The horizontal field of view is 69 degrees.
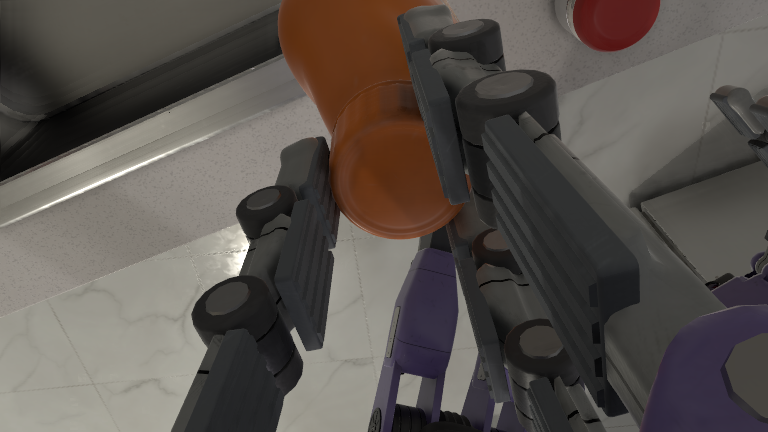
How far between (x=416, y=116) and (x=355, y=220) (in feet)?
0.111

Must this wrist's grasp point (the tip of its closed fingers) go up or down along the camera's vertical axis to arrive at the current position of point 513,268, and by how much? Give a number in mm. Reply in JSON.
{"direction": "down", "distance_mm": 21}

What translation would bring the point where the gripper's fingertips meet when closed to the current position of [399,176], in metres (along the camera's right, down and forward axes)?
(0.005, -0.003, -0.002)

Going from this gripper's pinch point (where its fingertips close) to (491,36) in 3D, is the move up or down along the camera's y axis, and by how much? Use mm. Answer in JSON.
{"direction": "up", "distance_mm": 27}

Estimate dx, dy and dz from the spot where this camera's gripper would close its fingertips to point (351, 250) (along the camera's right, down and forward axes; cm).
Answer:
(-9.8, 11.2, 152.8)

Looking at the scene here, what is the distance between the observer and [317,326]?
0.115 m

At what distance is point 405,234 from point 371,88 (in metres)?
0.042

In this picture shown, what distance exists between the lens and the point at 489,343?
0.115 metres

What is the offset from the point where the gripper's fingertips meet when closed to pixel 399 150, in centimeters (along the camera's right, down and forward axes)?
(0.5, -0.9, -0.6)

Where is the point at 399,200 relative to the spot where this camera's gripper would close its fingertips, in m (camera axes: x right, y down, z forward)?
(0.005, 0.004, 0.002)

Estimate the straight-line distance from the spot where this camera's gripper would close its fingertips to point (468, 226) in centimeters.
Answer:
2.6

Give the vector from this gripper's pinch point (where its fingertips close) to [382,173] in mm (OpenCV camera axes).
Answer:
(0, -3, -2)

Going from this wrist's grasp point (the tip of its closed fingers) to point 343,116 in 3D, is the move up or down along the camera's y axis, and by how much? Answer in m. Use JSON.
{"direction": "up", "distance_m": 0.020}

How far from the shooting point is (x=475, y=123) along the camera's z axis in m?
0.080

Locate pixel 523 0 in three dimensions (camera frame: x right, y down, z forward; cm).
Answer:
(11.2, -17.3, 44.5)

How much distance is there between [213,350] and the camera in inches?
3.65

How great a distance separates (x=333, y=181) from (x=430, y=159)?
0.026m

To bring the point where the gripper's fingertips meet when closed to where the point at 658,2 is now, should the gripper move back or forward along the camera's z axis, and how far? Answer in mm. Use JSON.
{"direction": "forward", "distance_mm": 245}

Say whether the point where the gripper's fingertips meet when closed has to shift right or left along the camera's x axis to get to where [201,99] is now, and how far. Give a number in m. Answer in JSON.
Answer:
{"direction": "left", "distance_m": 0.157}

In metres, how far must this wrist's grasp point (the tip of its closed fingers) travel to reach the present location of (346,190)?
0.009
